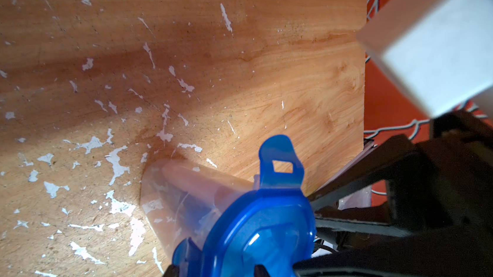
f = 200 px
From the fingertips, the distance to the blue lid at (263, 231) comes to 3.0 cm.
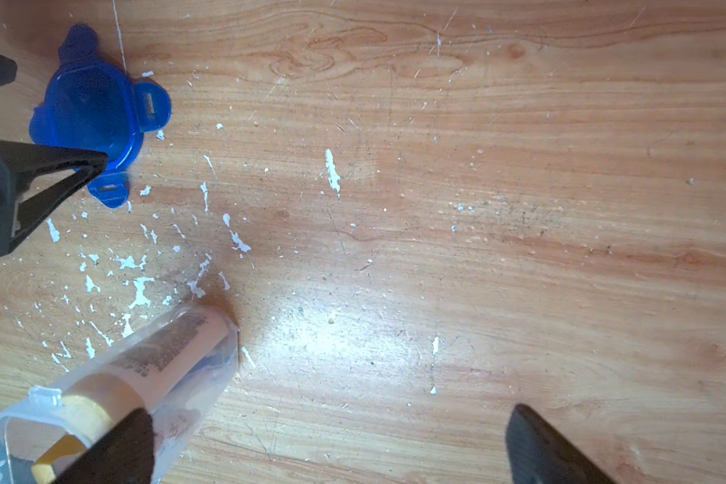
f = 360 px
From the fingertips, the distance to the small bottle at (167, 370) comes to 16.4 cm.
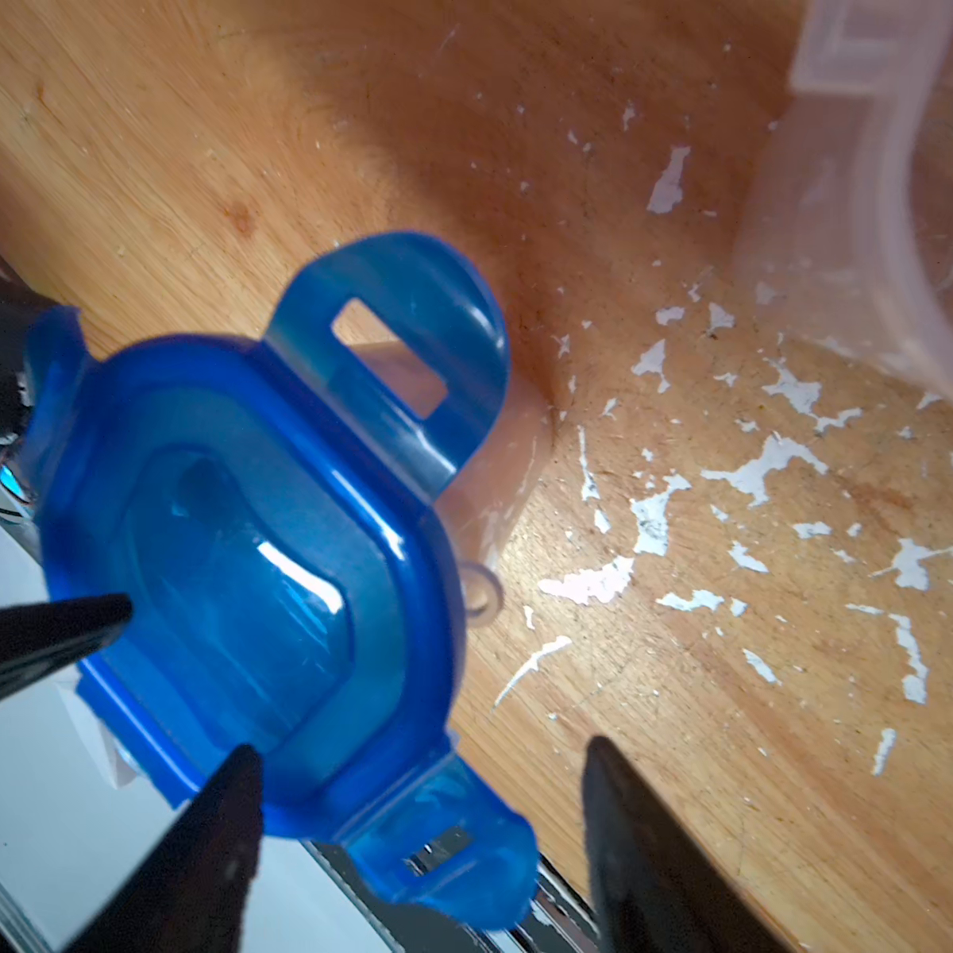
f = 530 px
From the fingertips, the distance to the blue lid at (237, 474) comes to 5.9 cm.
